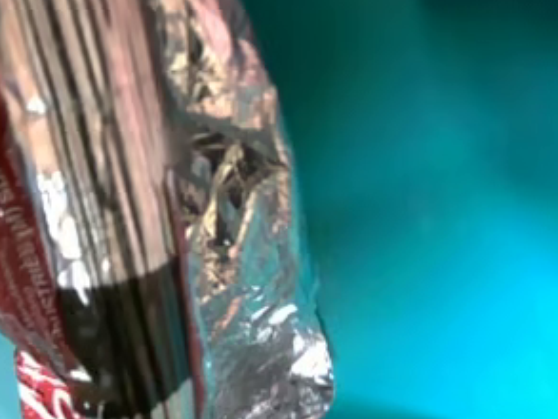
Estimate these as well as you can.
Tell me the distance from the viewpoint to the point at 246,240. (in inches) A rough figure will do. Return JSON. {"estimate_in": 3}
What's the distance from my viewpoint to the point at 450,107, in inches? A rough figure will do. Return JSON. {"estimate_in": 3}
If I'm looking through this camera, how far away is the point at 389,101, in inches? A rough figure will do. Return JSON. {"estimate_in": 3}
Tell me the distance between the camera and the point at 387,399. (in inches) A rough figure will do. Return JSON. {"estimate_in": 4}
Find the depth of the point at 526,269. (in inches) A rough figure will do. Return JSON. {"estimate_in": 4}
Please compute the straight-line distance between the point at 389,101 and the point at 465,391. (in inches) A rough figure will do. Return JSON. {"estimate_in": 2}
